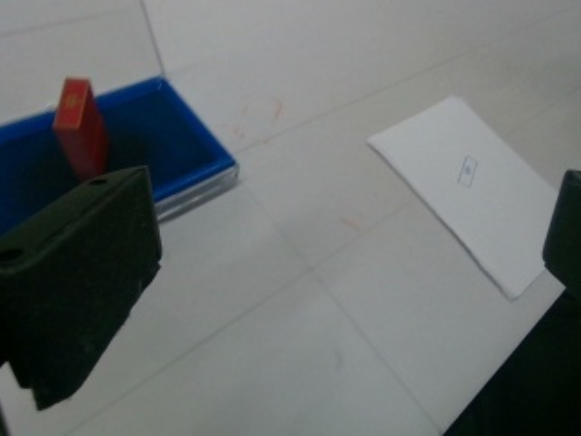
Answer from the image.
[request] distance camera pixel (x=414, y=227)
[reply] 25.1 centimeters
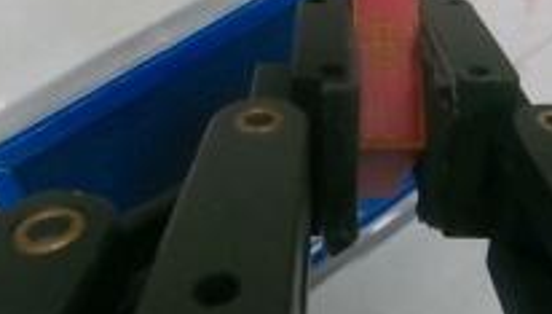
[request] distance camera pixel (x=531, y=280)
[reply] 7.6 centimeters
